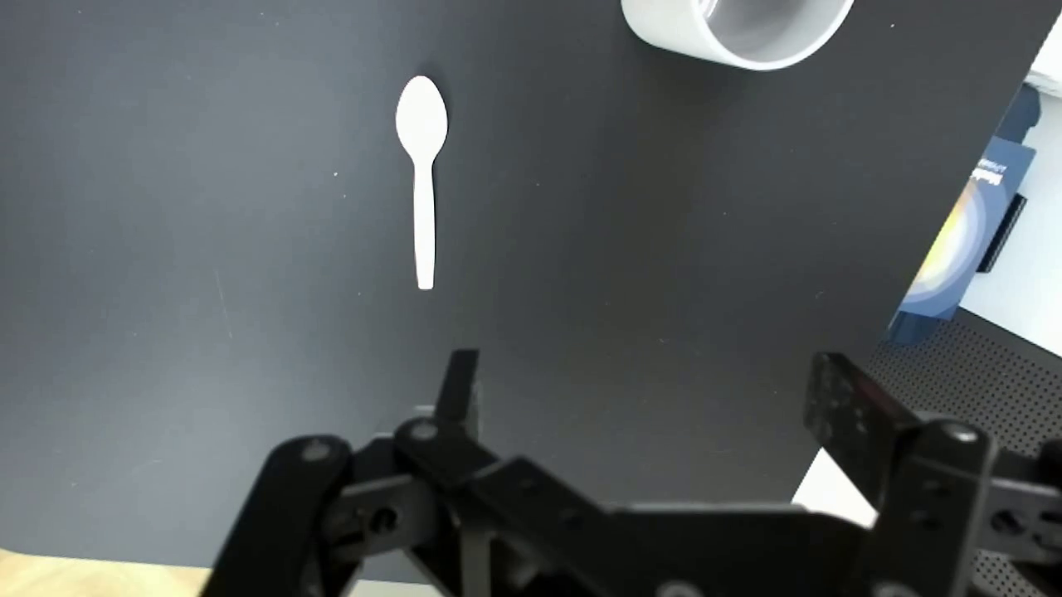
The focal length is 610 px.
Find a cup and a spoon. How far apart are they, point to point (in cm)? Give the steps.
Cup: at (673, 29), depth ≈ 30.8 cm
Spoon: at (422, 125), depth ≈ 39.1 cm
Gap across the image ≈ 14.4 cm
Depth gap = 39.1 - 30.8 = 8.3 cm
Total distance = sqrt(gap across the image^2 + depth gap^2) = sqrt(14.4^2 + 8.3^2) = 16.6 cm
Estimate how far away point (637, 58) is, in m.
0.41
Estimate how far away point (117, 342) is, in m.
0.42
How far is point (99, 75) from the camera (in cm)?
35.4
